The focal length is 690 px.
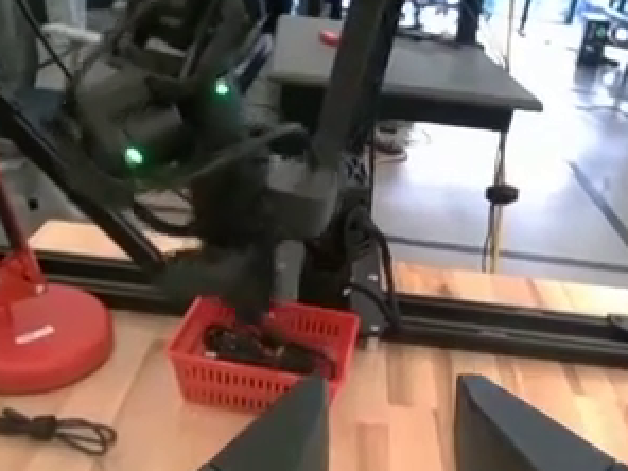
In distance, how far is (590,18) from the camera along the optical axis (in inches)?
211.32

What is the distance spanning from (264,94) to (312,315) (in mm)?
659

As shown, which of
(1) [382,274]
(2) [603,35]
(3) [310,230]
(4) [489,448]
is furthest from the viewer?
(2) [603,35]

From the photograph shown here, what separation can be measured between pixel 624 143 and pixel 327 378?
15.277ft

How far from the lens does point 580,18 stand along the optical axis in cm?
540.6

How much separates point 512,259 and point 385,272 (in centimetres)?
228.4

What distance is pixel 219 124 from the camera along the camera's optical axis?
1.537 feet

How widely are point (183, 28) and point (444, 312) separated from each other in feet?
1.420

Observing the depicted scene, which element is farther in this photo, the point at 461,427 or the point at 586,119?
the point at 586,119

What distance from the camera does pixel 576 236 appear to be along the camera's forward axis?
126.10 inches

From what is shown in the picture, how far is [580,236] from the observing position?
3205 mm

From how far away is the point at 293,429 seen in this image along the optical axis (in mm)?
81

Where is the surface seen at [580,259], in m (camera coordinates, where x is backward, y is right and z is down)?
(-2.968, 1.164, 0.108)

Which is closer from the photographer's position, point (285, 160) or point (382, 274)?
point (285, 160)

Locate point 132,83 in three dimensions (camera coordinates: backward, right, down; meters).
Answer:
(-0.442, -0.113, -0.094)

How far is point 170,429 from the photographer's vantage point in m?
0.557

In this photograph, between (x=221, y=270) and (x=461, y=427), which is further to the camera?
(x=221, y=270)

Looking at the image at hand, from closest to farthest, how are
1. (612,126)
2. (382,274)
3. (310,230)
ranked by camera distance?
(310,230)
(382,274)
(612,126)

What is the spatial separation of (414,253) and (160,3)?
2471 millimetres

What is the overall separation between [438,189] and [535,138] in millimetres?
1402

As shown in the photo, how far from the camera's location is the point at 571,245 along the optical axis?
309.9 cm

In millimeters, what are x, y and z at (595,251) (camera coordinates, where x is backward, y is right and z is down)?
(-3075, 1273, 74)

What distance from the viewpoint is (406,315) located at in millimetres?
747
